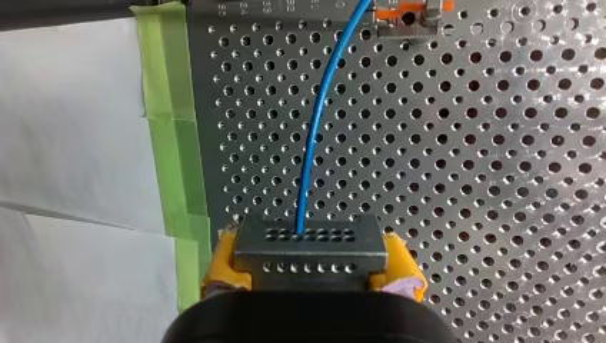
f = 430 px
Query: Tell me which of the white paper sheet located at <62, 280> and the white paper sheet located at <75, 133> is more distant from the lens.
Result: white paper sheet located at <62, 280>
